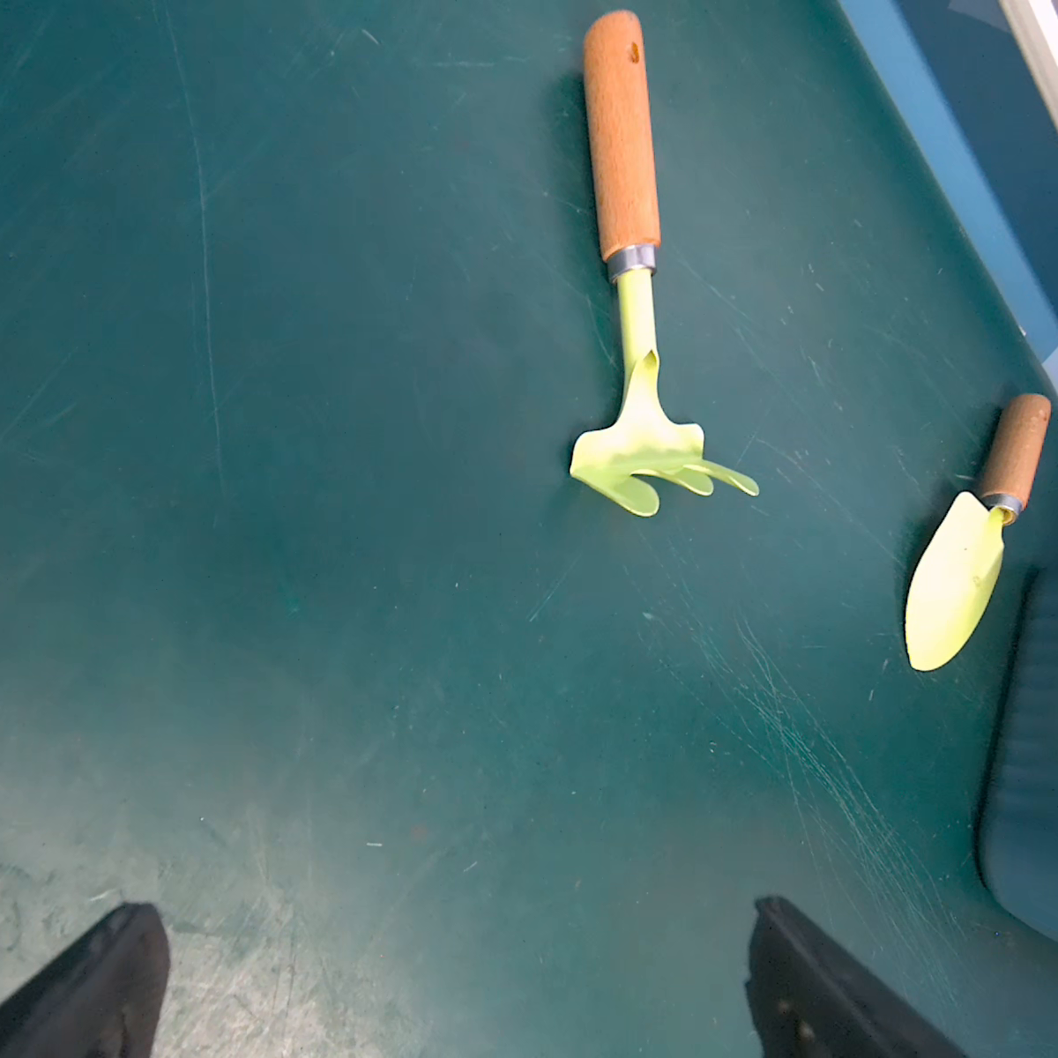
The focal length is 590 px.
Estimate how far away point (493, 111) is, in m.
0.22
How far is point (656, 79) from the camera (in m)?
0.25
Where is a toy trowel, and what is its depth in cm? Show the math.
Pixel: (959, 563)
Endpoints: (918, 669), (1028, 394)
Size in the image = sqrt((1028 - 918)^2 + (669 - 394)^2) = 296 px
Physical size: about 17.4 cm
Distance = focal length * physical size / size in the image = 590 * 17.4 / 296 = 34.7 cm
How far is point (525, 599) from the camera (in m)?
0.22
